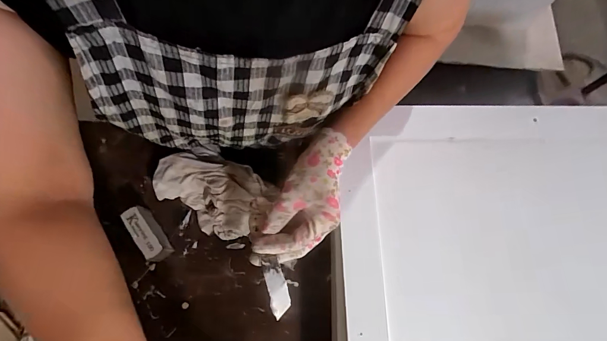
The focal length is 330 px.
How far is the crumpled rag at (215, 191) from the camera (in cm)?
44.3
